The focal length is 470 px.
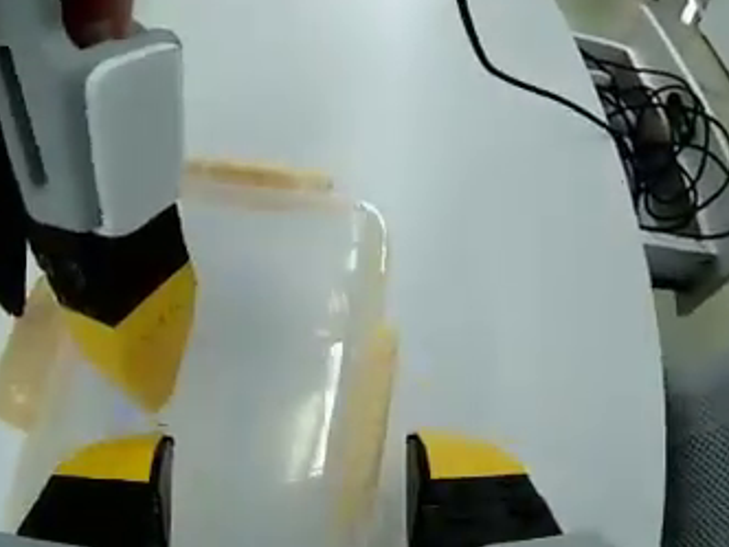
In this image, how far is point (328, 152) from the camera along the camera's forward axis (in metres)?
0.28

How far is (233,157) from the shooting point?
0.27 m

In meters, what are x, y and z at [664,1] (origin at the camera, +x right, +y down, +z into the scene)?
(1.762, -1.442, 1.891)

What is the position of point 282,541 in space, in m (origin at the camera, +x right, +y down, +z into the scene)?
(-0.032, 0.117, 0.176)

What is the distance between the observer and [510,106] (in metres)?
0.31

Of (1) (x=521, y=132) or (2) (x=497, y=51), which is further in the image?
(2) (x=497, y=51)

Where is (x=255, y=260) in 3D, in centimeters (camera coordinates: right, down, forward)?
(-5.7, -0.7, 24.0)

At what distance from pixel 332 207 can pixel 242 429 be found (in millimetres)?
129

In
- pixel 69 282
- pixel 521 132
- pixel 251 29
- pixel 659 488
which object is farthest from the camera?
pixel 251 29

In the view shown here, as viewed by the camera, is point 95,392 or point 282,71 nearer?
point 95,392

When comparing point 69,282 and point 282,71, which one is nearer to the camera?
point 69,282

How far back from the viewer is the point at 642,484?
191mm

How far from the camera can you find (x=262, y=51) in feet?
1.07

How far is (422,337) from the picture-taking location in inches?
8.89

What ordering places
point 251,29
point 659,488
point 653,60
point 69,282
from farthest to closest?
point 653,60 → point 251,29 → point 659,488 → point 69,282

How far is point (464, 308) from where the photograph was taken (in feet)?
0.77

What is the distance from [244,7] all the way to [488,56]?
21.9 cm

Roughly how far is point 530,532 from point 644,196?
43.0 cm

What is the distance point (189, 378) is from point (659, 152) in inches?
19.30

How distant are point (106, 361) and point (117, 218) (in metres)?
0.04

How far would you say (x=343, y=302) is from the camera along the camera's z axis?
9.13 inches

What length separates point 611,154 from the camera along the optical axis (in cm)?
29.5

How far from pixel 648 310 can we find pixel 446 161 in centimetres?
15.6
